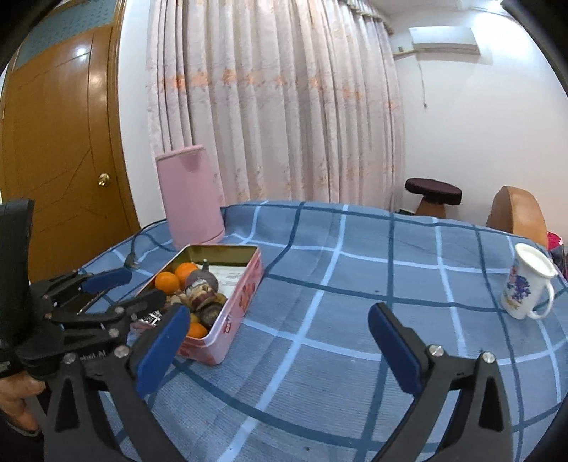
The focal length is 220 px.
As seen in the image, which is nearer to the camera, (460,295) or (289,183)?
(460,295)

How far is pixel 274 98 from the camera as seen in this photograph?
1114mm

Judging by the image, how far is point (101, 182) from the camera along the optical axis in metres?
0.81

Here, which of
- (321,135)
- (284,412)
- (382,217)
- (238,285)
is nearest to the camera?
(284,412)

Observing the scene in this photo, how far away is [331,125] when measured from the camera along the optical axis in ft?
4.54

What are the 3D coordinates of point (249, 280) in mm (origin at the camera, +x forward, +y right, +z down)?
(305, -40, 53)

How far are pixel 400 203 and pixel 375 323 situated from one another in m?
2.76

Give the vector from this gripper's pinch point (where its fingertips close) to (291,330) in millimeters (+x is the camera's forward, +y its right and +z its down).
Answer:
(126, 16, 71)

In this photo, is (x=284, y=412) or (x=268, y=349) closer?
(x=284, y=412)

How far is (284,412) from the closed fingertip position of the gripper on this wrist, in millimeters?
125

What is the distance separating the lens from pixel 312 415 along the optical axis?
0.500ft

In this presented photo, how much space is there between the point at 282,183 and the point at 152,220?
0.82 m

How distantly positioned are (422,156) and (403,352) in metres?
2.69

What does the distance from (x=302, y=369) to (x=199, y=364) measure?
0.12m

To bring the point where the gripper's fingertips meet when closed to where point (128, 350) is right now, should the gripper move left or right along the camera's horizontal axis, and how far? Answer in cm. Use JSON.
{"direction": "left", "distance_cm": 6.0}

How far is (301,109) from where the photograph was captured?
1263mm

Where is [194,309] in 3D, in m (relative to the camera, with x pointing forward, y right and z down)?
(0.257, -0.107, 0.084)

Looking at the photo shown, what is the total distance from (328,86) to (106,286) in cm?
168.6

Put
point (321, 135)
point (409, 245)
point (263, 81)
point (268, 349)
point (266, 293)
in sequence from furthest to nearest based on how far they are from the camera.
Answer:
point (321, 135)
point (263, 81)
point (409, 245)
point (266, 293)
point (268, 349)

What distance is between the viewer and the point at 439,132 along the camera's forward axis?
1.67 metres

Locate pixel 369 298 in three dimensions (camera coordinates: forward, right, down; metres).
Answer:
(0.288, 0.134, 0.079)

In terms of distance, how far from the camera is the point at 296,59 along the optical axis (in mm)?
1075

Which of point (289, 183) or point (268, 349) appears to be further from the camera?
point (289, 183)

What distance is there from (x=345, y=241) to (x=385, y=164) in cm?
198.3

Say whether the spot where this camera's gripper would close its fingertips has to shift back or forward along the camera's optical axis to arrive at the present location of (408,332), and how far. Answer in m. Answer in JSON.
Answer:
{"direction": "back", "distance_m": 0.053}

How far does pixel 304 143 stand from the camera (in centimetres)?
137.0

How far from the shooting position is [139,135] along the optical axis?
0.86 meters
